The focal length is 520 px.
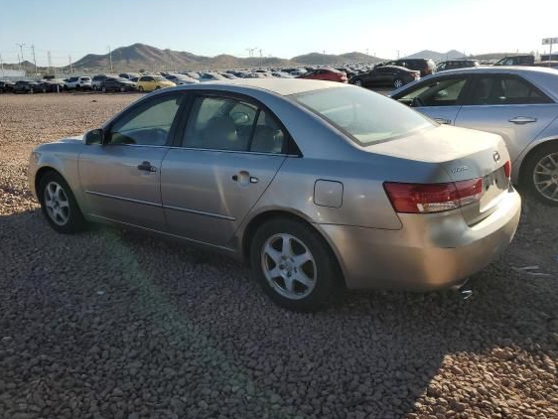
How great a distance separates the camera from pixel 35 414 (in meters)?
2.61

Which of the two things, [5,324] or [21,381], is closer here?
[21,381]

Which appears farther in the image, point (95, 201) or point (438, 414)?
point (95, 201)

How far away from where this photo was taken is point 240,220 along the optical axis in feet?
12.3

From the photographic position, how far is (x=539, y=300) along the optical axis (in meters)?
3.79

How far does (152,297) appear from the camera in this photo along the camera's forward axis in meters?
3.94

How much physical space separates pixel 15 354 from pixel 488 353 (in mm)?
2878

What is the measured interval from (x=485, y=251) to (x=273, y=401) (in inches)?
63.7

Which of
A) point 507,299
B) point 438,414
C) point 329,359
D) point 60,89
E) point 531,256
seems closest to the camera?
point 438,414

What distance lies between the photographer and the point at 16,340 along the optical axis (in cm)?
330

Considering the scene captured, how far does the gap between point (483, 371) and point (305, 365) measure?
101 cm

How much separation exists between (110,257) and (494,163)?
332cm

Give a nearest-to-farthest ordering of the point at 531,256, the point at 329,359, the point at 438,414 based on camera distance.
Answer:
the point at 438,414, the point at 329,359, the point at 531,256

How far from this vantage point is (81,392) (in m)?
2.79

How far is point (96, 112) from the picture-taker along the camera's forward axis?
21844 mm

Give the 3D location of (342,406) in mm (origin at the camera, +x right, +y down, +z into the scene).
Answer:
(325, 1018, 2686)

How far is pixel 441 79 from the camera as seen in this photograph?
21.4 feet

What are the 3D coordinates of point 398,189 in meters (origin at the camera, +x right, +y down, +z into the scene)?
(0.70, -0.12, 3.04)

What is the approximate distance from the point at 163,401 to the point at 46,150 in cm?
356

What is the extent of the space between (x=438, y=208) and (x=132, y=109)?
2.92 m

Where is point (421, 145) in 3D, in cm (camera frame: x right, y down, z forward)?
(94, -42, 345)

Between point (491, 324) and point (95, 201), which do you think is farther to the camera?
point (95, 201)

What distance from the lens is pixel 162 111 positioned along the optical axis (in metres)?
4.45
